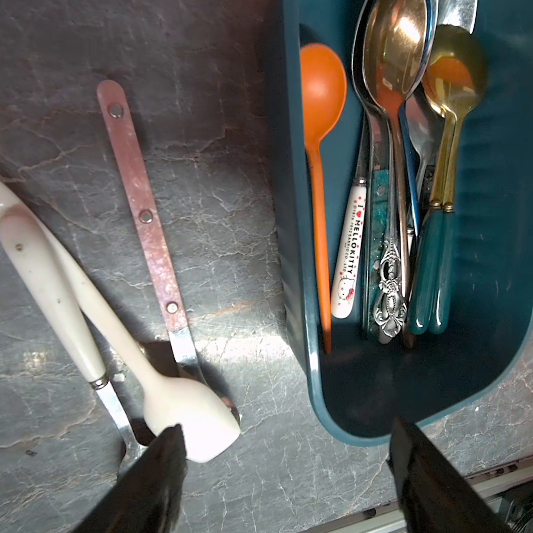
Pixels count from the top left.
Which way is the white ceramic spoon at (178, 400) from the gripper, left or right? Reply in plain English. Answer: The white ceramic spoon at (178, 400) is positioned to the gripper's left.
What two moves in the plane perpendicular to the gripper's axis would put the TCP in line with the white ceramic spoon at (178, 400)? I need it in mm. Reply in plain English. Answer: The alignment correction needed for the white ceramic spoon at (178, 400) in the gripper frame is 59 mm to the left and 50 mm down.
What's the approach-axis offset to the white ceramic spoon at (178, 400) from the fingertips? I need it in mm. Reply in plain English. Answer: Only counting the approach direction, the white ceramic spoon at (178, 400) is forward of the fingertip plane by 56 mm.
